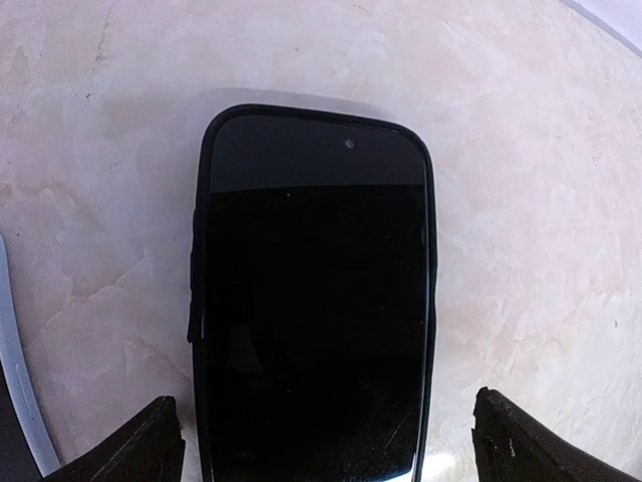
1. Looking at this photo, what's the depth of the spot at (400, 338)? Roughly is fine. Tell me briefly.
Approximately 0.11 m.
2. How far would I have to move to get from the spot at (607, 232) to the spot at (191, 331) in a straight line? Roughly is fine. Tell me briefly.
Roughly 0.23 m.
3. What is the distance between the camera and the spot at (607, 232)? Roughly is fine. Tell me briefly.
Approximately 0.17 m.
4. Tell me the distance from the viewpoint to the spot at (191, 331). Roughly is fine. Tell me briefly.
Maybe 0.10 m.
